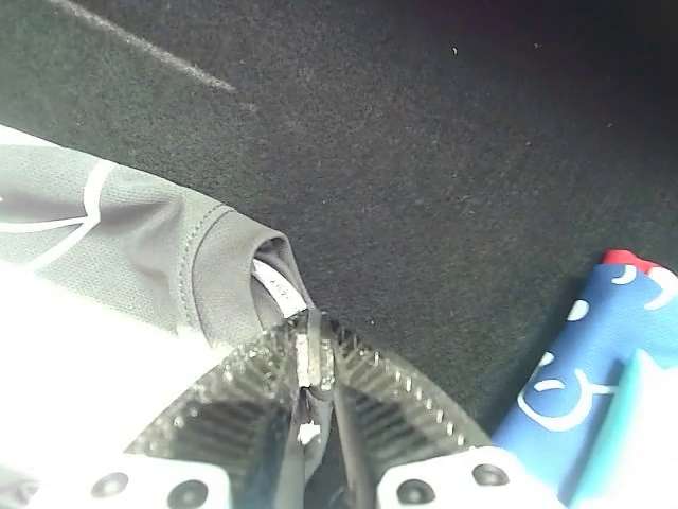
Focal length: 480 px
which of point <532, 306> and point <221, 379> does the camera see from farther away point <532, 306>
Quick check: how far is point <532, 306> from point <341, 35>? around 147mm
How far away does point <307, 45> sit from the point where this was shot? around 203mm
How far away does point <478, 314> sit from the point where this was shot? around 219mm
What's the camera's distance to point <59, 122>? around 195mm
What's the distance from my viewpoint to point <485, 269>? around 218mm
